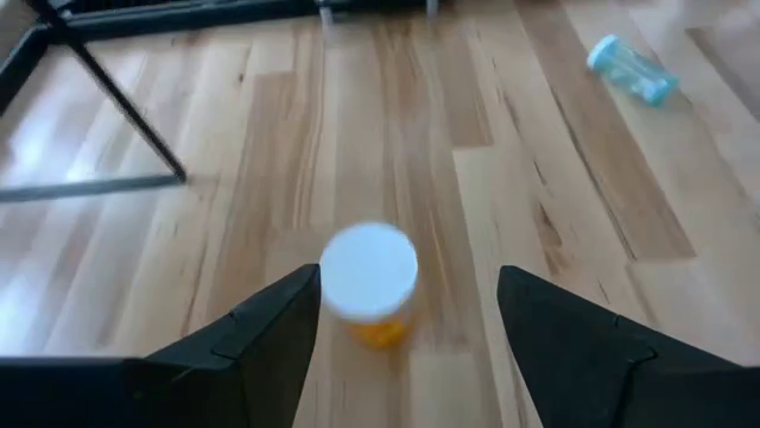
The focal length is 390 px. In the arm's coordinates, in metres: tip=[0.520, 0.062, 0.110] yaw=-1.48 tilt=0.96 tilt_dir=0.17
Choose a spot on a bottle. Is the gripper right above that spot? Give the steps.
Bottle: pixel (369, 283)
Where the gripper would land: (427, 377)
Offset right in the picture ≈ -0.022 m
Offset up in the picture ≈ 0.025 m
Picture right, in the arm's axes = (cos(yaw), sin(yaw)) = (cos(-1.48), sin(-1.48)) = (0.091, -0.996)
Picture up, in the arm's axes = (-sin(yaw), cos(yaw)) = (0.996, 0.091)
Move = offset right × picture right + offset up × picture up = -0.022 × (0.091, -0.996) + 0.025 × (0.996, 0.091) = (0.023, 0.024) m
New position = tip + move = (0.520, 0.062) + (0.023, 0.024) = (0.543, 0.086) m
Distance to move = √(0.023² + 0.024²) = 0.033 m
Lined up (within 0.02 m)? 0.033 ≥ 0.02, so no
